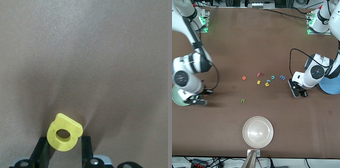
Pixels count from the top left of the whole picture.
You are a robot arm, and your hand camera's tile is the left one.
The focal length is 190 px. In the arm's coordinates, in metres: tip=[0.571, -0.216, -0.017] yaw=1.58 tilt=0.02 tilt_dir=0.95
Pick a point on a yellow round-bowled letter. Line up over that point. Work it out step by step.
Yellow round-bowled letter: pixel (64, 133)
Going straight down, the gripper lands at: (65, 147)
Error right in the image ≈ 0.000 m
Error up in the image ≈ 0.016 m
Image right, in the arm's axes = (cos(yaw), sin(yaw)) = (cos(1.58), sin(1.58)) = (-0.009, 1.000)
Image up, in the arm's axes = (-sin(yaw), cos(yaw)) = (-1.000, -0.009)
Move = error right × image right + error up × image up = 0.000 × (-0.009, 1.000) + 0.016 × (-1.000, -0.009) = (-0.016, 0.000) m
Target = tip + move = (0.571, -0.216) + (-0.016, 0.000) = (0.555, -0.216) m
Distance to move = √((-0.016)² + 0.000²) = 0.016 m
Already lined up (within 0.02 m)? 0.016 < 0.02, so yes
